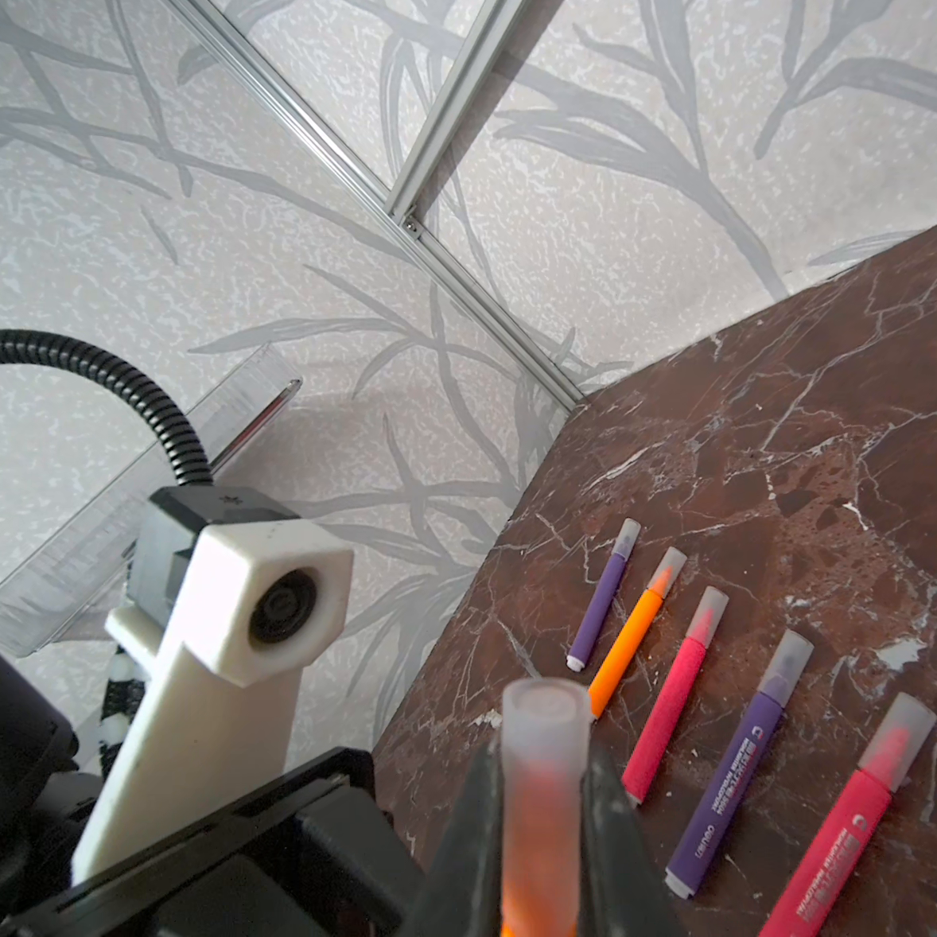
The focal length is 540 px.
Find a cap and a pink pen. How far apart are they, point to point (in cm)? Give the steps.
Cap: pixel (906, 726), depth ≈ 22.8 cm
Pink pen: pixel (641, 769), depth ≈ 31.6 cm
Offset across the image ≈ 11.5 cm
Depth offset = 31.6 - 22.8 = 8.8 cm
Distance = √(offset across the image² + depth offset²) = √(11.5² + 8.8²) = 14.5 cm
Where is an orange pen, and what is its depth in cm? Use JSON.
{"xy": [651, 600], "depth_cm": 40.5}
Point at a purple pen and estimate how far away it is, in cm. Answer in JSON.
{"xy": [752, 736], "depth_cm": 27.6}
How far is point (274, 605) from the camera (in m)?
0.129
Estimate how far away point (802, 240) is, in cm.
55.3
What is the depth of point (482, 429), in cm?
84.8
